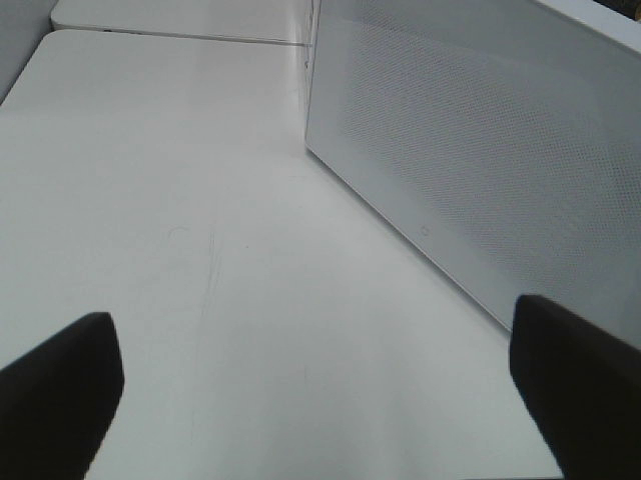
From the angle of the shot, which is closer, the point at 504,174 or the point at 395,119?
the point at 504,174

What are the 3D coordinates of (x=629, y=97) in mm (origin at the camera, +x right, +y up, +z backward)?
(165, 64, -265)

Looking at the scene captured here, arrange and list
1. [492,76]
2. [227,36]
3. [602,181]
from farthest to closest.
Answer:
[227,36] → [492,76] → [602,181]

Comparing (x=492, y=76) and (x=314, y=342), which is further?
(x=314, y=342)

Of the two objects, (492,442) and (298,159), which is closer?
(492,442)

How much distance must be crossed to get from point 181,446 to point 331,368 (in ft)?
0.394

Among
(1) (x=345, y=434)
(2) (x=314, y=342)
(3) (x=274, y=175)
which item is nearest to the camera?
(1) (x=345, y=434)

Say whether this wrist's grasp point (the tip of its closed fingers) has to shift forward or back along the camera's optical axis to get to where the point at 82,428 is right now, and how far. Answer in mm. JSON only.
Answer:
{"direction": "back", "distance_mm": 18}

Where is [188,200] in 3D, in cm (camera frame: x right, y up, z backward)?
(-12.9, 1.8, -49.4)

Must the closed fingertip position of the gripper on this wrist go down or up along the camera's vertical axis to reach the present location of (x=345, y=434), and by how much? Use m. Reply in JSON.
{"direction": "down", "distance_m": 0.124}

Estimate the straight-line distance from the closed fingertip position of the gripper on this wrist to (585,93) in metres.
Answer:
0.245

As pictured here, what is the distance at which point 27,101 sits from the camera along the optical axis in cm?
57.3

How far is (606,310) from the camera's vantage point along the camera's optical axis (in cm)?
33.2

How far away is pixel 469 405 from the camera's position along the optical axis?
0.380m

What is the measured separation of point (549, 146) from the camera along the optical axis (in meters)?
0.316

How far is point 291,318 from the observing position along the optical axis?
416mm

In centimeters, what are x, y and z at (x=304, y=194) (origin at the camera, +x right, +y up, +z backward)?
(-1.4, 2.5, -51.3)

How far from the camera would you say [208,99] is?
1.988 ft

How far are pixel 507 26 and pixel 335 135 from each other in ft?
0.717

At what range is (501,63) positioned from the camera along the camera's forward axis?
31.9 cm

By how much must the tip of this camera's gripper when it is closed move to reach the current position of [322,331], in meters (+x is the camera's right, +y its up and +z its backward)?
(0.003, -0.063, -0.290)

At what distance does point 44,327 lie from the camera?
392mm

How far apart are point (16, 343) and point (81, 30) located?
0.473 metres

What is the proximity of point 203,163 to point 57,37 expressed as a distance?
0.319 meters

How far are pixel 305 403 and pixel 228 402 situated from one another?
0.057 metres

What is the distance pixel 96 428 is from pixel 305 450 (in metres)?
0.269

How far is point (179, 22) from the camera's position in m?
0.717
